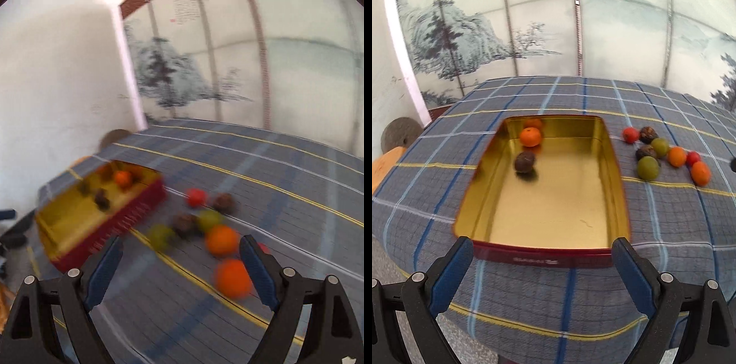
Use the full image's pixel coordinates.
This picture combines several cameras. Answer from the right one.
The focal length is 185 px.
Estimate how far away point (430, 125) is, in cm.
46.4
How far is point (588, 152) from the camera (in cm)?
30.5
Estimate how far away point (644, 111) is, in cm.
40.5
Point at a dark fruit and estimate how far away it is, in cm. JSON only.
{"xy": [525, 162], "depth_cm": 26.8}
